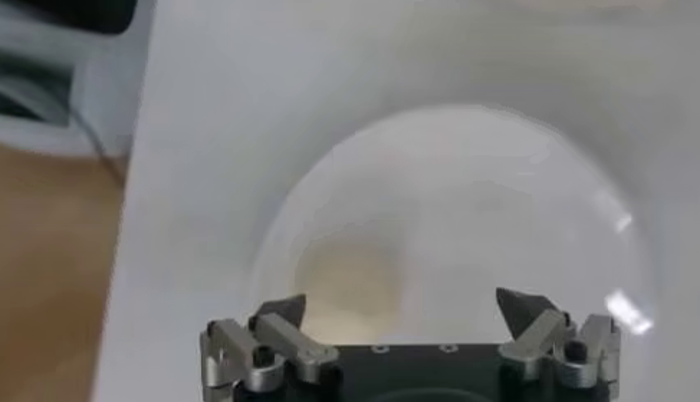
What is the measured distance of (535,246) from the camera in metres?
0.379

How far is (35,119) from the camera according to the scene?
3.002ft

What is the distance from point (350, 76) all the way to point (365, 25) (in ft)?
0.142

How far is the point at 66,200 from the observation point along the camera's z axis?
1.137 metres

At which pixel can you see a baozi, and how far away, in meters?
[348,279], 0.368 meters

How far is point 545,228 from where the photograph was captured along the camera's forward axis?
37.9 cm

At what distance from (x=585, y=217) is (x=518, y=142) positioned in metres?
0.085

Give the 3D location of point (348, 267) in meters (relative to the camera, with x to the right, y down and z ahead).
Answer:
(-0.001, 0.051, 0.368)

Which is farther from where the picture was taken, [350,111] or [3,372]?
[3,372]

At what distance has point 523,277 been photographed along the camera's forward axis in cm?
37.9

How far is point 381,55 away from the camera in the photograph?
14.66 inches

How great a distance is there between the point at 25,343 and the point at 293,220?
1.099 metres

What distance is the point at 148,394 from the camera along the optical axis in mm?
364

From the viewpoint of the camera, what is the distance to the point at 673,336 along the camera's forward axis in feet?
1.300

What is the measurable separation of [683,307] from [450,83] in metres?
0.283

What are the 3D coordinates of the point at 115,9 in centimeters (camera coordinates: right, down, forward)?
(-41.2, -33.9, 85.9)

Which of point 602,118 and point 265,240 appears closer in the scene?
point 265,240

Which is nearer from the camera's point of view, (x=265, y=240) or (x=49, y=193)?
(x=265, y=240)
